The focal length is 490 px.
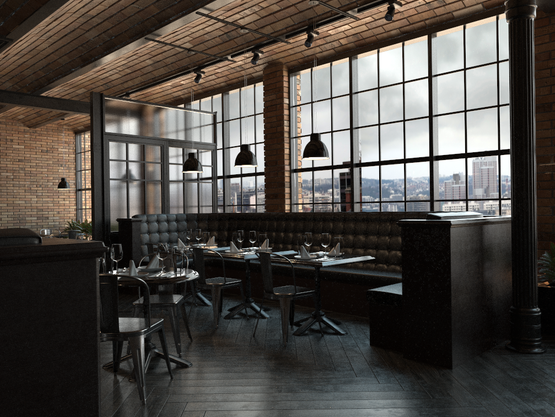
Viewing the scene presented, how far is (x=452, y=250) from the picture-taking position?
380cm

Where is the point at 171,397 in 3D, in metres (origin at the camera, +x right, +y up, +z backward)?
(-0.72, -1.28, -3.29)

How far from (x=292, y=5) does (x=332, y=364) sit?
161 inches

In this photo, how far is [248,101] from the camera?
342 inches

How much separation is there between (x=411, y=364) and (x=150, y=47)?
578cm

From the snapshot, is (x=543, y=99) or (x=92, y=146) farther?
(x=92, y=146)

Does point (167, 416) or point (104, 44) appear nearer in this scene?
point (167, 416)

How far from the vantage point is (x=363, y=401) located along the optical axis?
3188mm

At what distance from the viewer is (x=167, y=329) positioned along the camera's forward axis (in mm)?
5186

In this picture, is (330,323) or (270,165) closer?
(330,323)

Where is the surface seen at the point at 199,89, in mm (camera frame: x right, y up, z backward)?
(-1501, 2294, -9446)

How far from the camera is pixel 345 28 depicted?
6.60m

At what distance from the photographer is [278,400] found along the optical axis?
127 inches

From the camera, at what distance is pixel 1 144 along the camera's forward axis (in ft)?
40.8

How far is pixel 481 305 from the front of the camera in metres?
4.18

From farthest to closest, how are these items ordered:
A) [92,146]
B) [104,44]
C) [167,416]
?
[92,146] > [104,44] > [167,416]

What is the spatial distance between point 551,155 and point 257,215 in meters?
4.20

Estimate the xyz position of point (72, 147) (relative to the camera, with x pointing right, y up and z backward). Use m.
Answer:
(-5.75, 1.71, -13.71)

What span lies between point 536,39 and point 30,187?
39.9 ft

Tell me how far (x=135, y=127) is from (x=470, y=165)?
5.16 metres

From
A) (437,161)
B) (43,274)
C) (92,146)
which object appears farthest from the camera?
(92,146)

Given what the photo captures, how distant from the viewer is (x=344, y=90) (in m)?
7.20

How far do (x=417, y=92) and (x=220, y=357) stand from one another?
421cm
